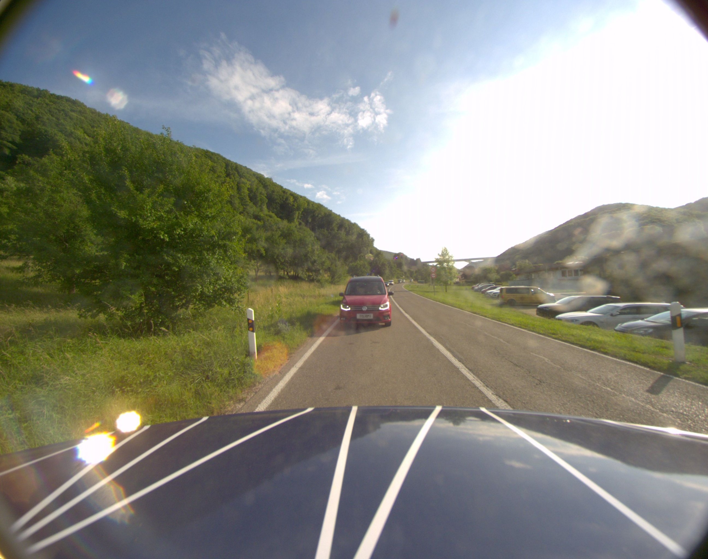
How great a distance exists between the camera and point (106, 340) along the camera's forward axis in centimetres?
616

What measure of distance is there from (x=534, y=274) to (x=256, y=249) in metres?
71.8

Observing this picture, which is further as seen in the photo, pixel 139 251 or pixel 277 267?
pixel 277 267

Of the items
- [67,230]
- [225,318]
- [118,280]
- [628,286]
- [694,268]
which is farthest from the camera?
[628,286]

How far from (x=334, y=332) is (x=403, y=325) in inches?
104

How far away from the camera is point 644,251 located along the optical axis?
26.4 m

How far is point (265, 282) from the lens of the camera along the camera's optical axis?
2893cm

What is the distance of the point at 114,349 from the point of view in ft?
19.7

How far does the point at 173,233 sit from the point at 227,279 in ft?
7.93

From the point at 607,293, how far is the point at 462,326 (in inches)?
1339

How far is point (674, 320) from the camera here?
4.43 m

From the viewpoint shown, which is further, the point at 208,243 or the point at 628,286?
the point at 628,286

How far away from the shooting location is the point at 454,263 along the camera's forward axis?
43424 millimetres

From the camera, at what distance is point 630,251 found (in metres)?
27.3

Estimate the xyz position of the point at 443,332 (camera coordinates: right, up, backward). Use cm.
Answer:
(277, -159, -786)

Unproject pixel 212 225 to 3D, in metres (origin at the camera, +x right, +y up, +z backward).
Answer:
(-5.38, 2.13, -9.34)

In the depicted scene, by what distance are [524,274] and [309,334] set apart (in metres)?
85.8

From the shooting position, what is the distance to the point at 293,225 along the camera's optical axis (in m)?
35.5

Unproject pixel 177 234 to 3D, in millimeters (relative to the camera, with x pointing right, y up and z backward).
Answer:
(-5025, 1360, -7023)

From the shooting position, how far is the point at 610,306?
12174 mm

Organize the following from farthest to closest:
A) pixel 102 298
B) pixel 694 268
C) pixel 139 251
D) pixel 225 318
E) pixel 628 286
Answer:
pixel 628 286, pixel 694 268, pixel 225 318, pixel 139 251, pixel 102 298

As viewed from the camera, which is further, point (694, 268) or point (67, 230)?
point (694, 268)

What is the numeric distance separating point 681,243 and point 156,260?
36496mm
